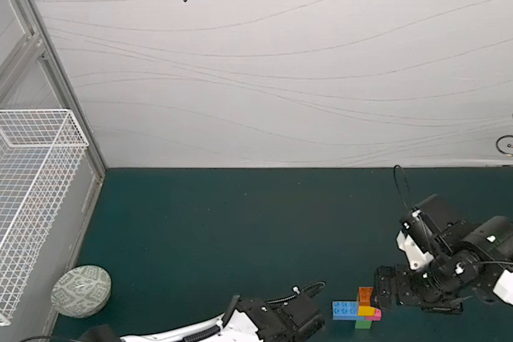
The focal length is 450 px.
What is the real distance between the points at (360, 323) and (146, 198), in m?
0.643
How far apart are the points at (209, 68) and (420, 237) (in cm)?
67.4
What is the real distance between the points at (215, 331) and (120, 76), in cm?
74.2
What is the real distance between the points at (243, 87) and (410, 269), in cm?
62.0
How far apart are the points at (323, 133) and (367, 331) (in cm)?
52.6
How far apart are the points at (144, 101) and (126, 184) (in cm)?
24.0
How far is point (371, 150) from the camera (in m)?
1.225
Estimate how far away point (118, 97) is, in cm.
109.7
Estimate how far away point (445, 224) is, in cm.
59.4
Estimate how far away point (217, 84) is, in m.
1.076
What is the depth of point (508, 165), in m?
1.269
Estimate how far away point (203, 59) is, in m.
1.007
